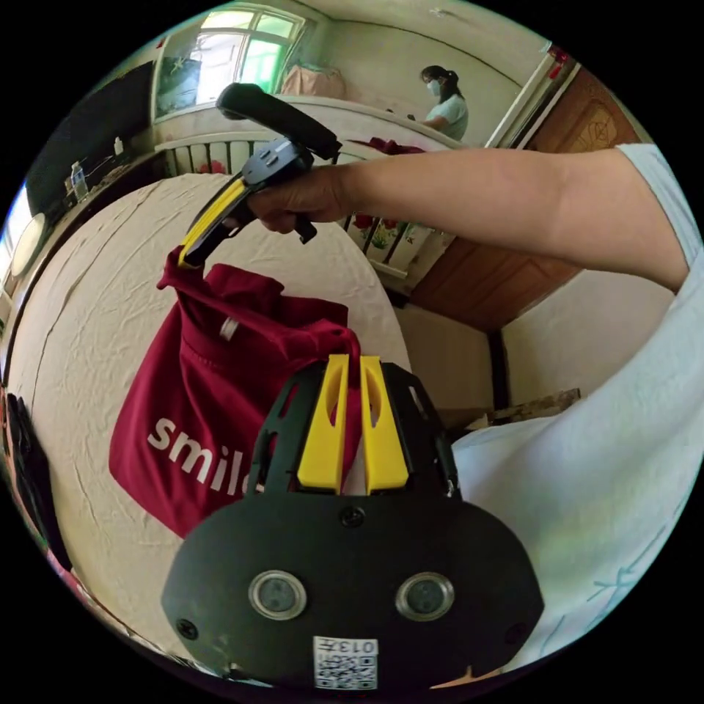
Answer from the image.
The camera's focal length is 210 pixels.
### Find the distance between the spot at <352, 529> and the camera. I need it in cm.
Roughly 4.3 cm from the viewpoint.

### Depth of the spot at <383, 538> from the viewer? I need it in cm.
I'd estimate 4.0 cm.

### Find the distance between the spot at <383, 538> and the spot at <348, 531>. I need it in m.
approx 0.009 m

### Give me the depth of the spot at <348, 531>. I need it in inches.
Around 1.7 in.

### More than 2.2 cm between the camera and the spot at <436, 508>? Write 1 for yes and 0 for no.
1

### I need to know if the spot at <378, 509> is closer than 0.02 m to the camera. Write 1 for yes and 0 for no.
0

